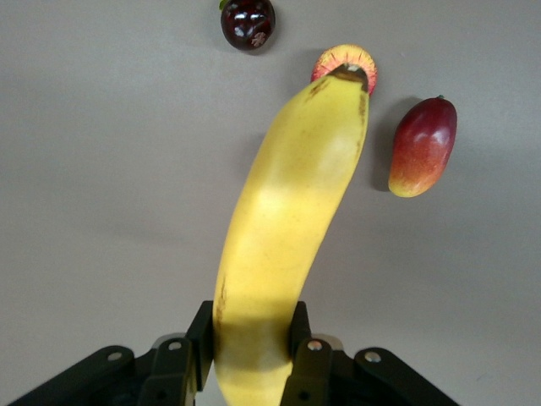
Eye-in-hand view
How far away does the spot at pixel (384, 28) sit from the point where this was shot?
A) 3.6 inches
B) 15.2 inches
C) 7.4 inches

B)

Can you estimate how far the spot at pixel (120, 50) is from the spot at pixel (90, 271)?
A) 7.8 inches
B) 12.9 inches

B)

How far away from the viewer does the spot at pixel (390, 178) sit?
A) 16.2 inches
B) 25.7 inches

A)

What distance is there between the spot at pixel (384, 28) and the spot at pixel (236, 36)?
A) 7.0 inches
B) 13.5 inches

A)

